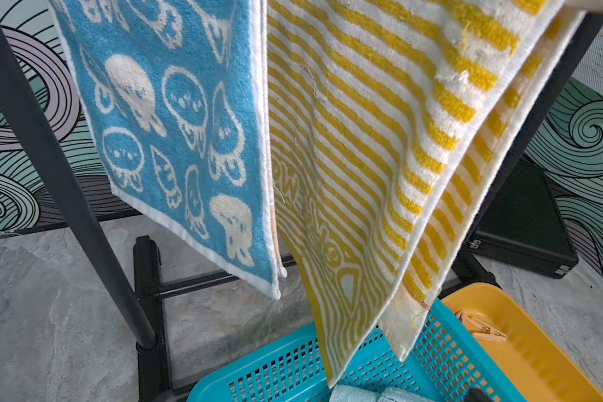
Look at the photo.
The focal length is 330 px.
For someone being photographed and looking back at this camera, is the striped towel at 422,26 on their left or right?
Left
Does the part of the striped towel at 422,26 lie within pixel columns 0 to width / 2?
No
